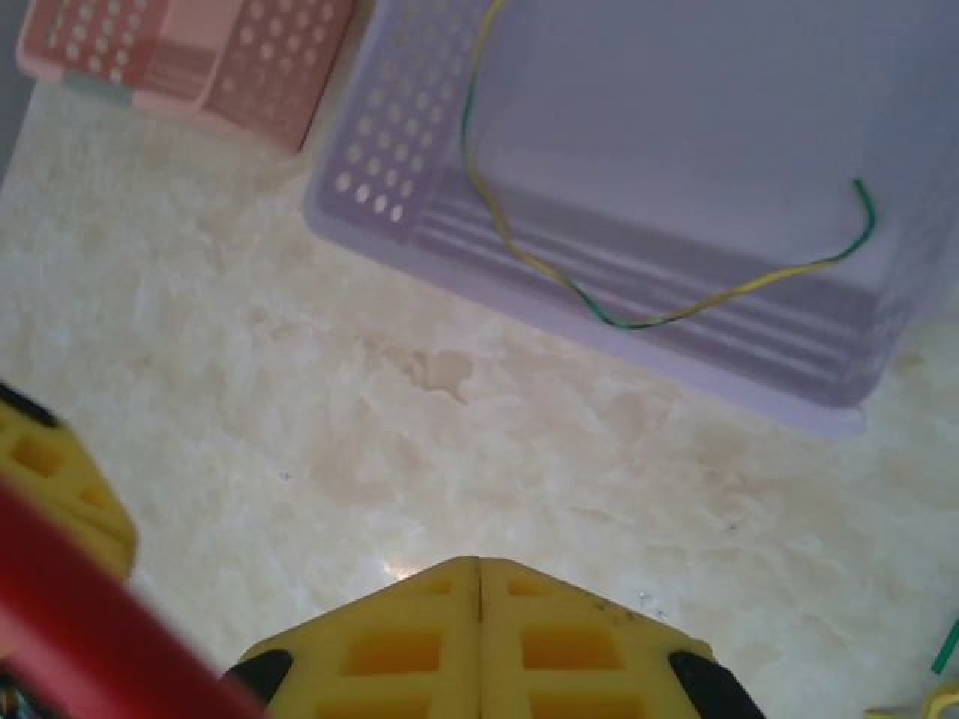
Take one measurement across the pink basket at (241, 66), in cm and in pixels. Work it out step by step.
Actual size ≈ 20.2 cm
Edges: (35, 75), (327, 75)
Size in pixels = 327 − 35 = 292 px
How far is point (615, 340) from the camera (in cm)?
21.4
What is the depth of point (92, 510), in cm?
12.5
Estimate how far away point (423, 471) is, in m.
0.334
